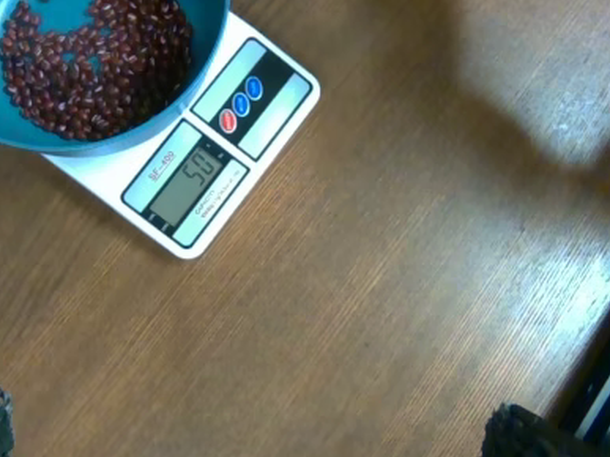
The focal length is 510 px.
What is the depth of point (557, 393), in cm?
34.1
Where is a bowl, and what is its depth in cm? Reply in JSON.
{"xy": [59, 49], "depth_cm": 31.5}
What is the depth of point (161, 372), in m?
0.329
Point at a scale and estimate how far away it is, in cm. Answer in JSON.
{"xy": [208, 167], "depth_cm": 33.3}
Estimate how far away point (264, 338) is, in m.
0.336
